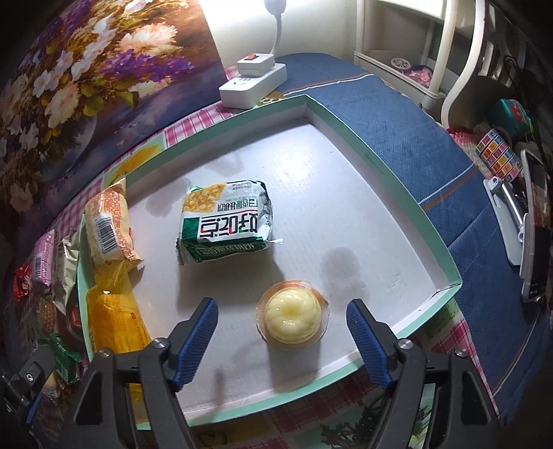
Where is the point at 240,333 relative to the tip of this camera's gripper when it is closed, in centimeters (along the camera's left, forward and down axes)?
(2.9, 0.7, 2.6)

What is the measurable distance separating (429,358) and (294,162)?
180mm

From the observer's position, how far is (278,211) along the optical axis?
0.168 metres

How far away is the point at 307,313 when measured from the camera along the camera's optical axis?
10.4 cm

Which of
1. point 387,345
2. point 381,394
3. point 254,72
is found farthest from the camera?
point 254,72

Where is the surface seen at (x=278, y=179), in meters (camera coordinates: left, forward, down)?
(0.002, 0.180, -0.056)

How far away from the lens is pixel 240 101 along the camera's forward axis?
22.2cm

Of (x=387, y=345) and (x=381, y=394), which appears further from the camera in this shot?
(x=381, y=394)

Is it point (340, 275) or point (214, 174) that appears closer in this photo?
point (340, 275)

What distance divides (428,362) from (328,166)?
0.556 ft

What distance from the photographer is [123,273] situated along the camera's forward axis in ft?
0.440

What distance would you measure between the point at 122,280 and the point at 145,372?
0.364 ft

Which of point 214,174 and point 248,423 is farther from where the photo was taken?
point 214,174

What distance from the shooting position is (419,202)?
16.2cm

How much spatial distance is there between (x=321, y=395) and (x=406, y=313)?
0.083 metres

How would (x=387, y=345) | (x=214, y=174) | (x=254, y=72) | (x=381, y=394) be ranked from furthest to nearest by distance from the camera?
(x=254, y=72), (x=214, y=174), (x=381, y=394), (x=387, y=345)

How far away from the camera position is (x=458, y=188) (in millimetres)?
163

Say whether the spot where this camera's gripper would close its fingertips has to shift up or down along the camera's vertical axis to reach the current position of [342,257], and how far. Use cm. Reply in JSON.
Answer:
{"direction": "up", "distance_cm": 2.6}

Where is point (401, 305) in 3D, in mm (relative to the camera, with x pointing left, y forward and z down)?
(-88, 131, 45)

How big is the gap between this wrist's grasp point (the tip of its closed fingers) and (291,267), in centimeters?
2.9

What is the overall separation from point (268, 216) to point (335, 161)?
9.4 centimetres

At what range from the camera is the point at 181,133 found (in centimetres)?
23.1

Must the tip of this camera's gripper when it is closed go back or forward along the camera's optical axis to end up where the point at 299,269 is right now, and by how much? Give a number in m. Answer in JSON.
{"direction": "forward", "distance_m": 0.020}

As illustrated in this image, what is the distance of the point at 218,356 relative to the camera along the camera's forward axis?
0.430 feet

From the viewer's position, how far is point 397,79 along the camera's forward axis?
0.885 ft

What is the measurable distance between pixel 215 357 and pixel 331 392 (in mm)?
85

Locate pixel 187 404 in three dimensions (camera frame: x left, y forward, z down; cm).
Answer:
(7.1, 11.7, 12.5)
